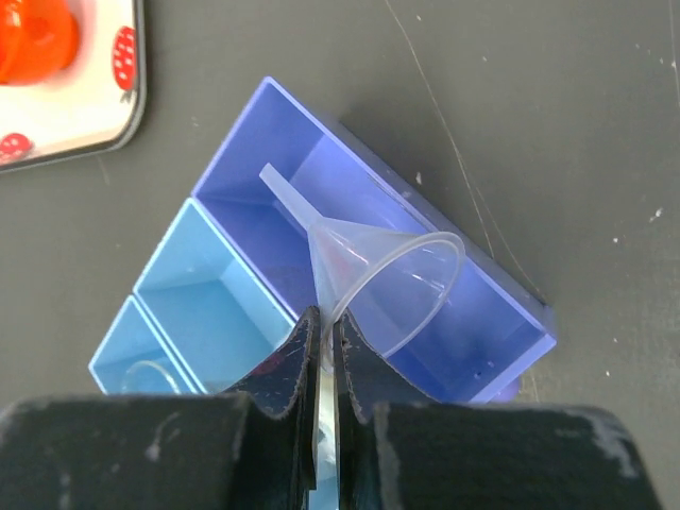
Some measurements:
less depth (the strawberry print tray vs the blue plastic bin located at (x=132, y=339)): blue plastic bin
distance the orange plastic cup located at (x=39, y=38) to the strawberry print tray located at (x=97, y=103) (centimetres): 6.1
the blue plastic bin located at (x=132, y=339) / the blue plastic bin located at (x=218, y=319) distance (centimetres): 6.3
